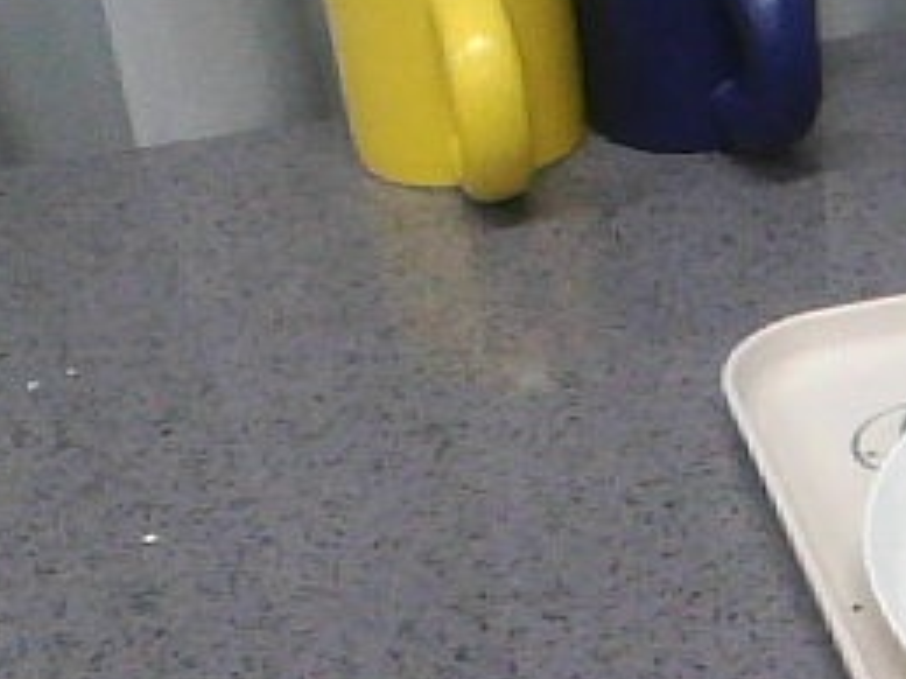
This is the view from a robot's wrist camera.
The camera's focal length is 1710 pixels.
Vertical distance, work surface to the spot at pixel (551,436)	0 mm.
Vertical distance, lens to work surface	247 mm.
